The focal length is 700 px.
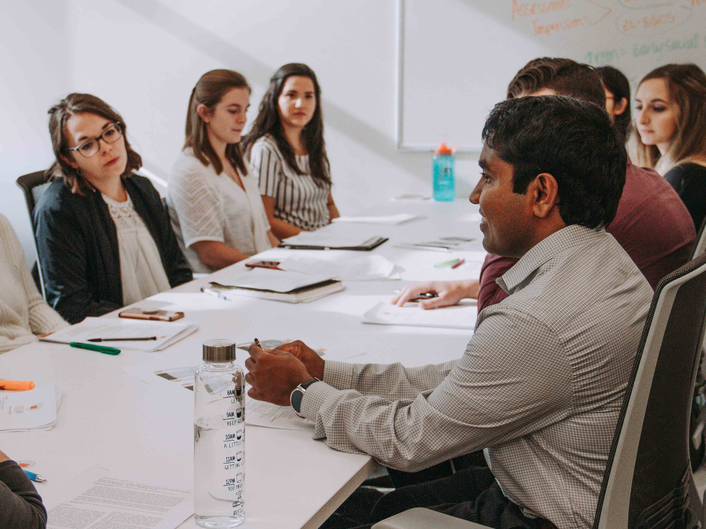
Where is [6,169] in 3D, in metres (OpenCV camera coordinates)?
(-2.32, -0.64, 4.59)

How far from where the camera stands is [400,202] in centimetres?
416

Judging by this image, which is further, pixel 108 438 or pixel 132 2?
pixel 132 2

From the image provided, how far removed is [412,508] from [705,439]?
0.88 meters

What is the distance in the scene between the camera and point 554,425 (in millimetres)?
981

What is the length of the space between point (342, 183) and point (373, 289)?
102 inches

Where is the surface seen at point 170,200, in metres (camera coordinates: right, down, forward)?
(-0.76, -0.27, 2.89)

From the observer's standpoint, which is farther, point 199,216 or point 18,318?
point 199,216

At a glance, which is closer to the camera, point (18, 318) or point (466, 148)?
point (18, 318)

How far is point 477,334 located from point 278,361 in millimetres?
363

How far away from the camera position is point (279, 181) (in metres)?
3.52

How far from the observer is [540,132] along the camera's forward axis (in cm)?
102

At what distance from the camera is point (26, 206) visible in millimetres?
2616

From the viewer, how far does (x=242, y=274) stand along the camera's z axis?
7.07 feet

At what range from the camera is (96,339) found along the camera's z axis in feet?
5.02

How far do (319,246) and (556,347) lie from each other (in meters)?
1.73

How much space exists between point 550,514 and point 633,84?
351cm

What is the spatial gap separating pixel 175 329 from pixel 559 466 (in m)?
0.95

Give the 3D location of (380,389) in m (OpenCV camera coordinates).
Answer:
(0.05, 0.23, 1.28)

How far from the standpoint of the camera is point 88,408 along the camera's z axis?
1.19 metres

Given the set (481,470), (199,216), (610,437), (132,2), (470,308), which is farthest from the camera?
(132,2)

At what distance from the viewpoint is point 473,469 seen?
1310mm

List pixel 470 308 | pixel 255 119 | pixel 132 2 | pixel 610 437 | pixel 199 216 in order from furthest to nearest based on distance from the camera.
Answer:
pixel 132 2, pixel 255 119, pixel 199 216, pixel 470 308, pixel 610 437
